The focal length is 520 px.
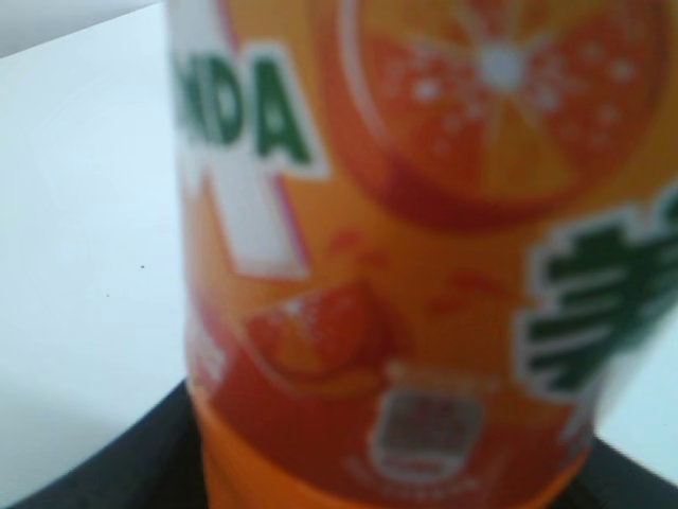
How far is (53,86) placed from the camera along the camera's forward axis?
39.1cm

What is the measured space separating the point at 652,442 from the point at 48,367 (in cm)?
23.2

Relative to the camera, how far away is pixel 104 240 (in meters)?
0.258

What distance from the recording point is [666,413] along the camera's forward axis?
0.218m

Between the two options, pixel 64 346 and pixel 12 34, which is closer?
pixel 64 346

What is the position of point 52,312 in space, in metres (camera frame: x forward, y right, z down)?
(0.215, -0.117, 0.031)

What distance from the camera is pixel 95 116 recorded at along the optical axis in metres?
0.363

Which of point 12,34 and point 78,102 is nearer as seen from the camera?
point 78,102

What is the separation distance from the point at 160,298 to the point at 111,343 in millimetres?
29

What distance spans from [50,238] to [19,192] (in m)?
0.045

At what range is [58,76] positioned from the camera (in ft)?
1.332

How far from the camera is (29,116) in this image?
349mm

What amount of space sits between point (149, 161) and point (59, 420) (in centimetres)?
18.4

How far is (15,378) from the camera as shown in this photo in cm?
18.6

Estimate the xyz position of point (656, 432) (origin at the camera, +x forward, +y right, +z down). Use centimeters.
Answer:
(21.0, 12.7, 7.8)

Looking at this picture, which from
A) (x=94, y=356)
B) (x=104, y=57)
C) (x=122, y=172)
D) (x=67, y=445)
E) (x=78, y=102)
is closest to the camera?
(x=67, y=445)

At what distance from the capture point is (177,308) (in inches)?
8.96
